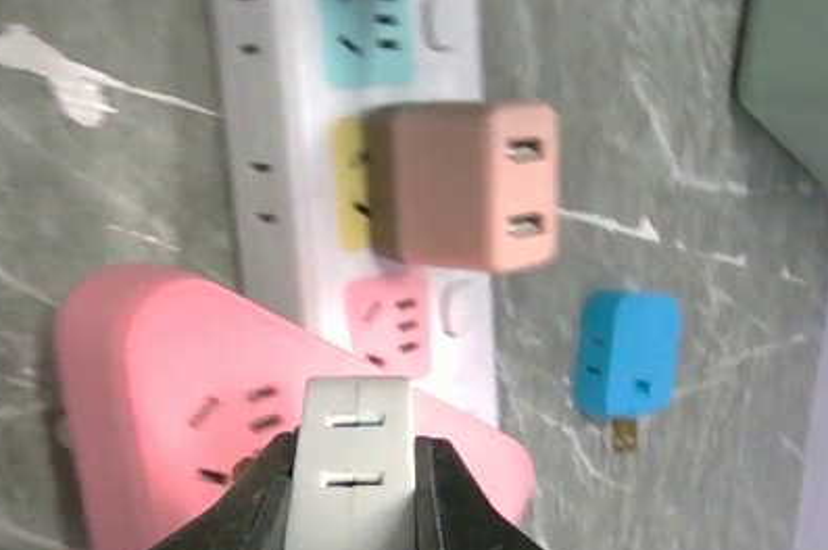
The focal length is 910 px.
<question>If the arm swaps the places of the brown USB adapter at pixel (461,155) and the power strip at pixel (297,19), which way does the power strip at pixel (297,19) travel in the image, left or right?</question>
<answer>Right.</answer>
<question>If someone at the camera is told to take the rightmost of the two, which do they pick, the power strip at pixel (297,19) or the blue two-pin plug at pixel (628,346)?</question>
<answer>The blue two-pin plug.</answer>
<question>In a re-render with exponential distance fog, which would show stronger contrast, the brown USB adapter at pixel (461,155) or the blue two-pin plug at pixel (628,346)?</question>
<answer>The brown USB adapter.</answer>
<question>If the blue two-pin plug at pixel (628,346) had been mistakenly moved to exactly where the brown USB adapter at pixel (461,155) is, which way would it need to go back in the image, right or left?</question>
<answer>Right.</answer>
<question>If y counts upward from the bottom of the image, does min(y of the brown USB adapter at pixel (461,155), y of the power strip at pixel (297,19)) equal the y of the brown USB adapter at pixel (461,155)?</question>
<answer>Yes.</answer>
